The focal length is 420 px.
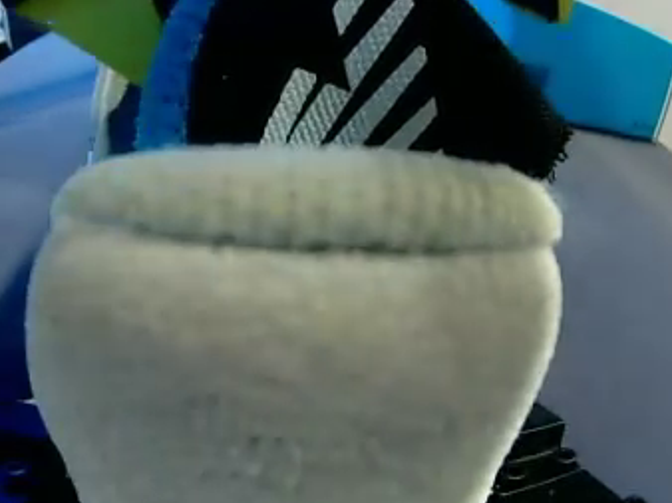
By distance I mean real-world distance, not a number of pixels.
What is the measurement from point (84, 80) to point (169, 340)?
18.64 inches

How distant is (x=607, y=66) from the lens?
36.5 centimetres

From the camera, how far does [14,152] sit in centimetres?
24.6

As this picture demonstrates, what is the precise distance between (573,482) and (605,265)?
21.0 centimetres

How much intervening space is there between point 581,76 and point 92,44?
0.47 m

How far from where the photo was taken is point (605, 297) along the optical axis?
7.95 inches

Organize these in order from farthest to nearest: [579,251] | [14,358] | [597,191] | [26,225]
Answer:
1. [597,191]
2. [579,251]
3. [26,225]
4. [14,358]

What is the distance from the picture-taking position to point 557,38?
337 mm

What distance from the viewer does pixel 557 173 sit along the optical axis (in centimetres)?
30.9

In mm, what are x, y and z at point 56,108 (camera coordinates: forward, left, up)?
(314, 260, 135)

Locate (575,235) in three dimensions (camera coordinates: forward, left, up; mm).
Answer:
(243, -159, 8)

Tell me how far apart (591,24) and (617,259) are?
0.27 meters

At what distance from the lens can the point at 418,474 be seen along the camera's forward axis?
4.1cm

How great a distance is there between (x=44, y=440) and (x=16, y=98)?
0.45 meters

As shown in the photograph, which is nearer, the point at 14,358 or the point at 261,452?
the point at 261,452

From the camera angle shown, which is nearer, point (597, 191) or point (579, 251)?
point (579, 251)

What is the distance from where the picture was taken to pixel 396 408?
40 millimetres

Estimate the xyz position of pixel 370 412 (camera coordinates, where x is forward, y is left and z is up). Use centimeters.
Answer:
(3.9, -0.4, -1.6)

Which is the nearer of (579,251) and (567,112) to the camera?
(579,251)

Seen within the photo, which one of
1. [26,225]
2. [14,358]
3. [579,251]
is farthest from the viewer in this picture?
[579,251]

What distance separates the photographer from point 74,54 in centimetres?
46.6

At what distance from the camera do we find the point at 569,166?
327mm

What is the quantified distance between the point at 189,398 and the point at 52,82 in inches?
19.66
